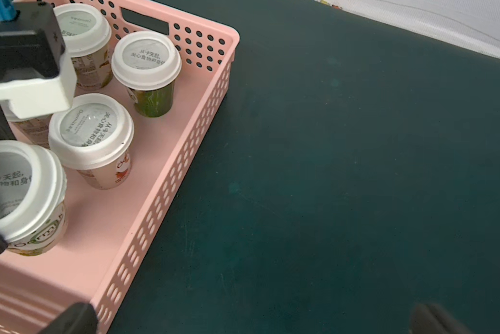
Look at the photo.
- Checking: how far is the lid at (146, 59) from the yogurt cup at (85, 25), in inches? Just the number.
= 3.3
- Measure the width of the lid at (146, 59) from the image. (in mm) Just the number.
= 72
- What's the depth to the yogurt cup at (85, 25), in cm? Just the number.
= 37.1
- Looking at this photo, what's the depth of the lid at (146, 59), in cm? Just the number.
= 36.0
